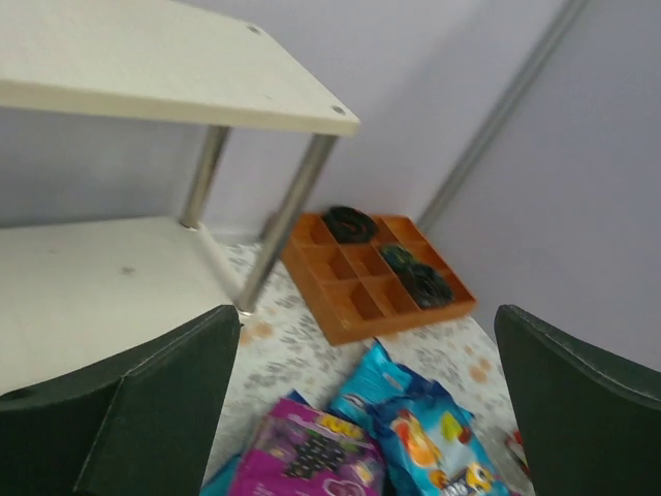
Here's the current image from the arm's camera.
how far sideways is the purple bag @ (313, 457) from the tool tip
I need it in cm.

Centering the tool tip on the purple bag @ (313, 457) calls for a sideways translation of 5.7 cm left.

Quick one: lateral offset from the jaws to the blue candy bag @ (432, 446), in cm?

Laterally, the blue candy bag @ (432, 446) lies away from the gripper tips by 6.7 cm right.

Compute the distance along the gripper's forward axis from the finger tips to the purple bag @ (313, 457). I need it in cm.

Depth-wise, along the approach, the purple bag @ (313, 457) lies in front of the fingers by 4.1 cm.

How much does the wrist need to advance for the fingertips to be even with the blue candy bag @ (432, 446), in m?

Along where the gripper points, the separation between its tips and the blue candy bag @ (432, 446) is 0.074 m.

